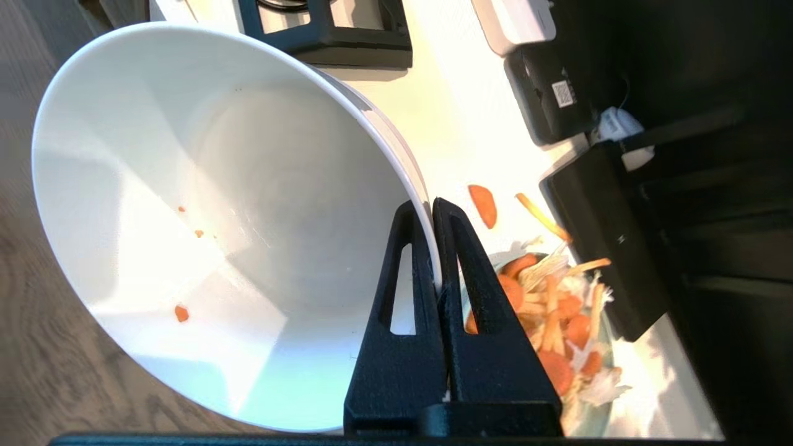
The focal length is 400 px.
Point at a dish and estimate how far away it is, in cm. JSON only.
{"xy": [217, 217], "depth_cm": 17.6}
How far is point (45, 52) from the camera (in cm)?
58.2
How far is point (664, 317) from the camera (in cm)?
49.5
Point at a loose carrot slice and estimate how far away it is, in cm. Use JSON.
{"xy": [484, 206], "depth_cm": 37.4}
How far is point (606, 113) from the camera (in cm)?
46.9
